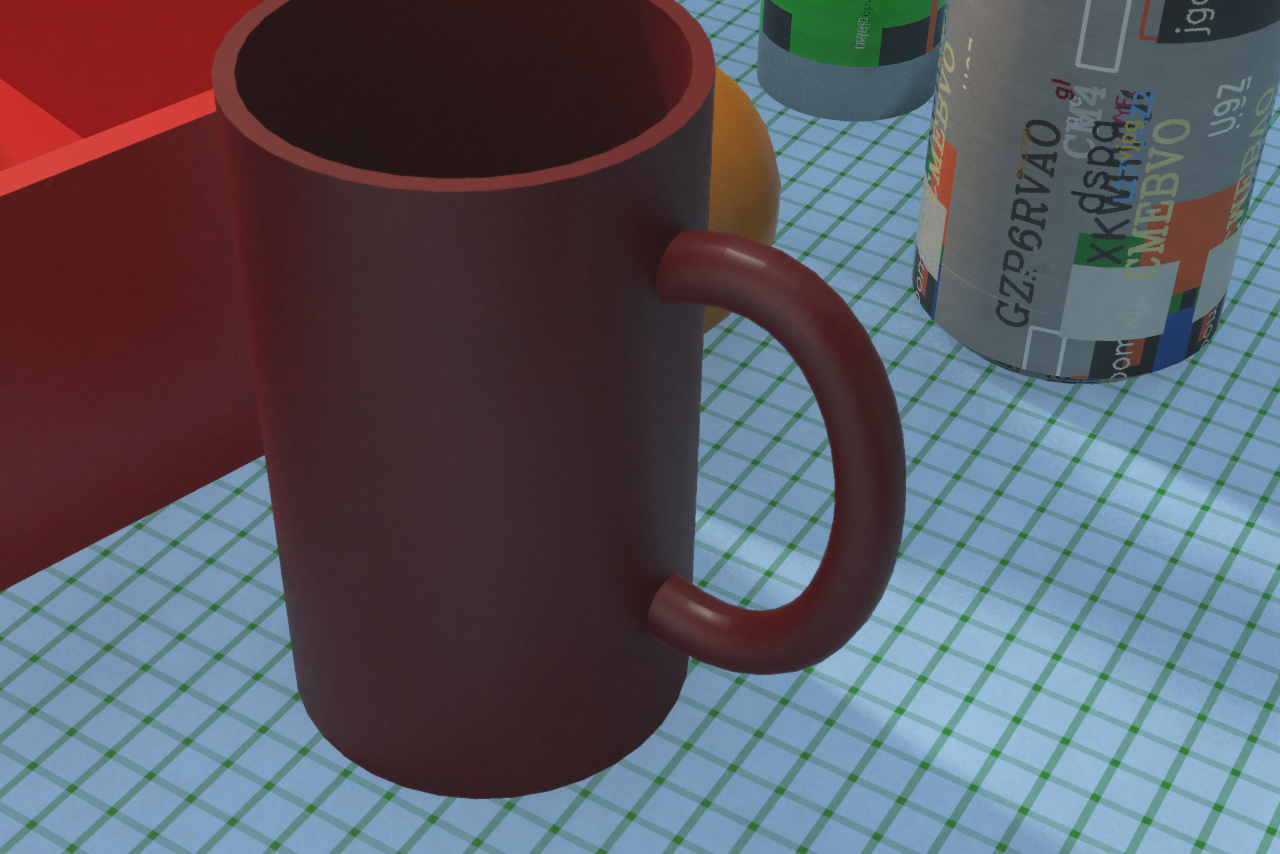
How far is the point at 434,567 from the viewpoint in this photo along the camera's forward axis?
27.2 cm

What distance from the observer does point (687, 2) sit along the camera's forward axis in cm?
51.9

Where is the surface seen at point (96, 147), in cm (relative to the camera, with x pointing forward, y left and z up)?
(31.2, 8.8, 4.5)

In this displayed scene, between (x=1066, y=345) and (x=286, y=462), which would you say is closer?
(x=286, y=462)

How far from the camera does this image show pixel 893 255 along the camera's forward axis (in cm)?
42.5

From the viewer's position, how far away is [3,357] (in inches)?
12.39

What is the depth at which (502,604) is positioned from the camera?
27.7 cm

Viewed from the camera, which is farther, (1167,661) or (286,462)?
(1167,661)

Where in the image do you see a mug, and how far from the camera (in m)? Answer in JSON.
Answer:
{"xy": [514, 378], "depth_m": 0.252}

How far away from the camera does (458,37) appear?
0.291 meters

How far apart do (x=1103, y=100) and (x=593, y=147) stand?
0.335ft

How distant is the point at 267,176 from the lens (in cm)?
24.3

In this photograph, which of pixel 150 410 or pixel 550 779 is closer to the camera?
pixel 550 779

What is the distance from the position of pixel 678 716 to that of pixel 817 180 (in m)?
0.172

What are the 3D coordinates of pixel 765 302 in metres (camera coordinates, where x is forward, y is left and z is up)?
(0.248, -0.016, 0.016)

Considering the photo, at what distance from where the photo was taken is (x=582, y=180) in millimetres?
237

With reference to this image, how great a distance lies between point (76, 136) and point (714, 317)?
0.174m

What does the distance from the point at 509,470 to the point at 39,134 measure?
0.242 metres
